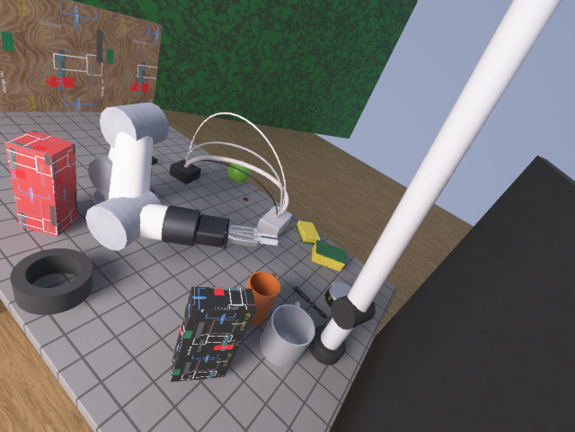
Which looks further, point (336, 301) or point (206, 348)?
point (336, 301)

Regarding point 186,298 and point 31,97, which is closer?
point 186,298

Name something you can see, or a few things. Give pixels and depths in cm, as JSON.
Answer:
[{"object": "mug", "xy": [264, 288], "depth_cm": 64.7}, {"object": "box", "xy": [43, 182], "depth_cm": 54.9}]

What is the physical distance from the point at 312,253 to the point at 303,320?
0.30 m

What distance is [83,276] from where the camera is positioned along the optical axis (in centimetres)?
51.8

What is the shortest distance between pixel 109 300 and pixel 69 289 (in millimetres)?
76

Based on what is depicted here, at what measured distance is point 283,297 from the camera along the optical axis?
71.2 centimetres

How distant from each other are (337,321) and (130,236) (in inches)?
16.29

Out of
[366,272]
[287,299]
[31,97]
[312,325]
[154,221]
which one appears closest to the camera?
[366,272]

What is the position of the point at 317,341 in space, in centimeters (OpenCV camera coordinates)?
(6.2, 26.0, 60.2)

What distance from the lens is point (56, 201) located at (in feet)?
1.89

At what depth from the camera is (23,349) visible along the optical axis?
121.9 cm

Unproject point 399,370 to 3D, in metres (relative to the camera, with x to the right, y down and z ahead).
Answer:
(0.209, 0.288, 0.542)

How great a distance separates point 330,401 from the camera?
1.794 ft

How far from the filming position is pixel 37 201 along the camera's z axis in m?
0.57

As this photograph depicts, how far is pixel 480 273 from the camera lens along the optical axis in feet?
1.61

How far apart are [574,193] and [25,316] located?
2.727 feet

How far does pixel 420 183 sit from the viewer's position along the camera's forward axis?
1.383 ft
